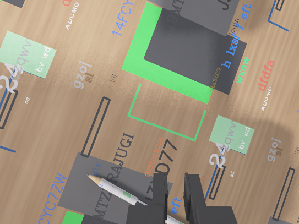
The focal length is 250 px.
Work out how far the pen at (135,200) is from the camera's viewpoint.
22.4 cm

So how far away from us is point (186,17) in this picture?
24.0 cm

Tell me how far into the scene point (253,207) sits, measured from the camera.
24.9 cm

